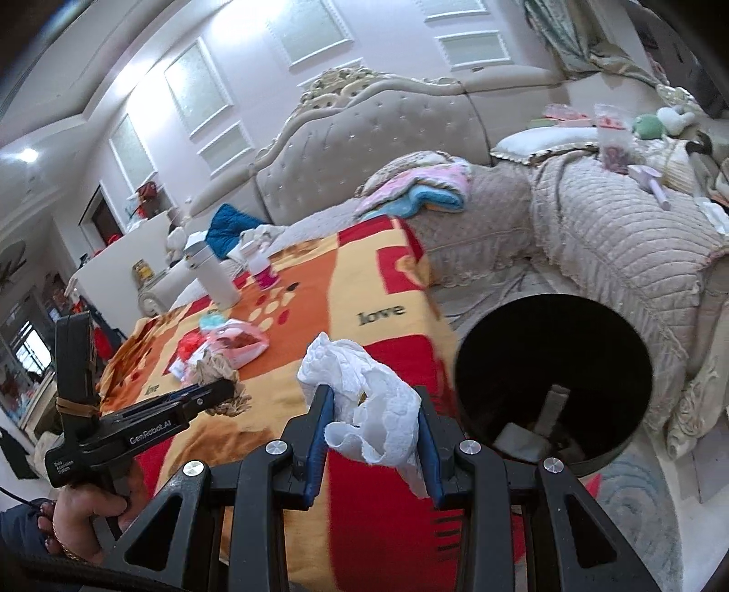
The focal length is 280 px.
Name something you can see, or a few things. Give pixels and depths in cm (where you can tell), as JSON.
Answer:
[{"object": "crumpled white tissue", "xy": [369, 396]}, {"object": "black round bin", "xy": [551, 378], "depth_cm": 32.0}]

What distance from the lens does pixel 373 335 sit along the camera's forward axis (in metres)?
0.309

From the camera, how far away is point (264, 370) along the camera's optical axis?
0.337m

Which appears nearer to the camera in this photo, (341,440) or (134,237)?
(341,440)

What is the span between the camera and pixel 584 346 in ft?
0.860

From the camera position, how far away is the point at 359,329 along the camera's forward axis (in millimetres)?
324

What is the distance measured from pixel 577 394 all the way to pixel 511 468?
32.9 centimetres

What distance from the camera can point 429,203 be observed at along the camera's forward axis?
0.979 m

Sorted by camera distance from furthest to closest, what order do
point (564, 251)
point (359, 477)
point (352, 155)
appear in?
point (352, 155)
point (564, 251)
point (359, 477)

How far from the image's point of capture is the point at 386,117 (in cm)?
128.2

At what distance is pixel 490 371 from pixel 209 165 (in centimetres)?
242.5

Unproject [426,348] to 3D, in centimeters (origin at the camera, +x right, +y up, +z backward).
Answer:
(5.9, -2.5, -27.4)

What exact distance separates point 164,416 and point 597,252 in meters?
0.959

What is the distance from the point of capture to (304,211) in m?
1.683

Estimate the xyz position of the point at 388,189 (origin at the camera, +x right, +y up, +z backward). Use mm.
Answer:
(91, 548, -1051)

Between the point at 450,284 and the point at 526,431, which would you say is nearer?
the point at 526,431

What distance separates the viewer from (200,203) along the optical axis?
184.3cm

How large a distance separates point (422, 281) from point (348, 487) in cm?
28.9
